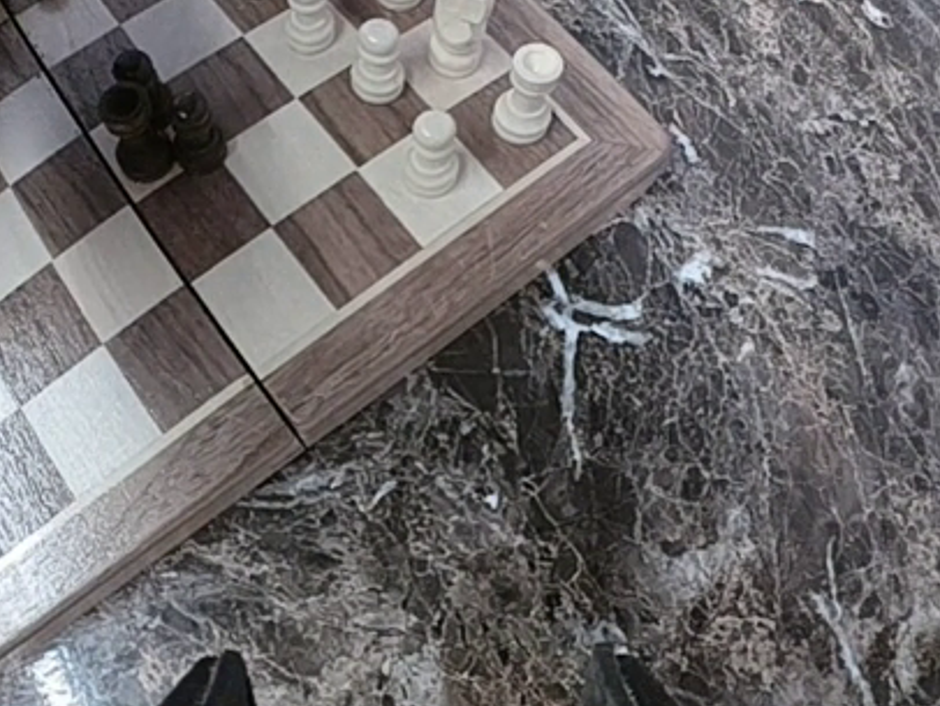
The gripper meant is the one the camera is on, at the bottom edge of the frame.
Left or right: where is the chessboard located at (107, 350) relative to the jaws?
left

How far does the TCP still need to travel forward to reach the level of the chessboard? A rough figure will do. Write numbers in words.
five inches

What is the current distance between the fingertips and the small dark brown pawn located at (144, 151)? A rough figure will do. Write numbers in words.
seven inches

